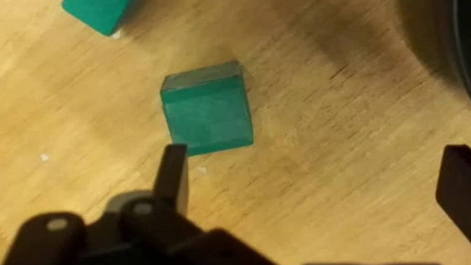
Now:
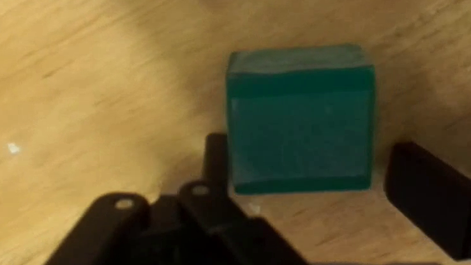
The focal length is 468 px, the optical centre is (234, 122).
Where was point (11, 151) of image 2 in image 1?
[43, 159]
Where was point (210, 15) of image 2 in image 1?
[149, 57]
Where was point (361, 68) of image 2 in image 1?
[235, 76]
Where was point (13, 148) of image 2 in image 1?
[44, 157]
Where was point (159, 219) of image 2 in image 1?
on the gripper
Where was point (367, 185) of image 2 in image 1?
[252, 142]
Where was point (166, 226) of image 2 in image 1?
on the gripper
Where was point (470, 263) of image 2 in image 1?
on the gripper
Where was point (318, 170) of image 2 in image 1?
[223, 136]
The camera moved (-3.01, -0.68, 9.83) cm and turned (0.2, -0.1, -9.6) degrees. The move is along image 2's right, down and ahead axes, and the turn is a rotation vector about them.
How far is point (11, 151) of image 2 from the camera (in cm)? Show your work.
Match in image 1: (43, 159)
Lens distortion: small
Corrected for the turn = (43, 159) rotated by (-0.2, 0.1, 9.6) degrees = (40, 128)
Parallax in x = 40 - 11 = 29 px
Pixels from centre = 40 - 234 = -194 px
Depth = (focal length * move right - pixels from centre * move ahead) / parallax = (468 * (-3.01) - (-194) * 9.83) / 29 = (-1408.68 - (-1907.02)) / 29 = 498.34 / 29 = 17.2 cm
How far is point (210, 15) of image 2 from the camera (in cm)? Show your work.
Match in image 1: (149, 57)
Lens distortion: small
Corrected for the turn = (149, 57) rotated by (-0.2, 0.1, 9.6) degrees = (162, 45)
Parallax in x = 162 - 210 = -48 px
Pixels from centre = 162 - 234 = -72 px
Depth = (focal length * move right - pixels from centre * move ahead) / parallax = (468 * (-3.01) - (-72) * 9.83) / (-48) = (-1408.68 - (-707.76)) / (-48) = -700.92 / (-48) = 14.6 cm
